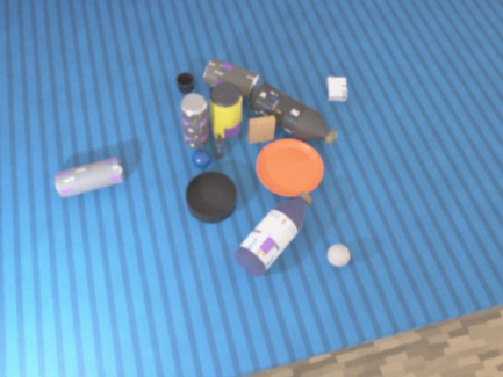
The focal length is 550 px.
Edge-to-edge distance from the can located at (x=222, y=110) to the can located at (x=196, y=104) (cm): 1.3
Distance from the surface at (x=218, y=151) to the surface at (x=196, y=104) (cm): 11.9
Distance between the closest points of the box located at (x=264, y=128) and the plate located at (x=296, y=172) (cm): 1.5
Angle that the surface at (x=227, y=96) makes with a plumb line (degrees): 90
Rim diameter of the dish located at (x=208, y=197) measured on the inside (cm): 10.1
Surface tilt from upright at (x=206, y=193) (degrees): 90
